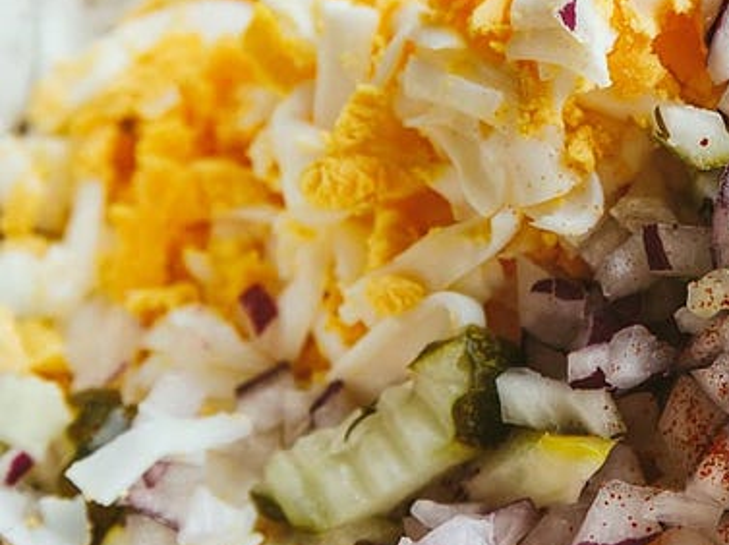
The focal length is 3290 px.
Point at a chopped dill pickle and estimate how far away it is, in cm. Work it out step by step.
Location: (391, 441)
Edges: (273, 515), (515, 354)
Size in the image = sqrt((515 - 273)**2 + (515 - 354)**2) = 291 px
True size ~ 3.1 cm
Depth = focal length * true size / size in the image = 3290 * 3.1 / 291 = 35.0 cm
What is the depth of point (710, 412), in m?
0.343
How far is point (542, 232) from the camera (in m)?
0.349
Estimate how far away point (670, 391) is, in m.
0.347
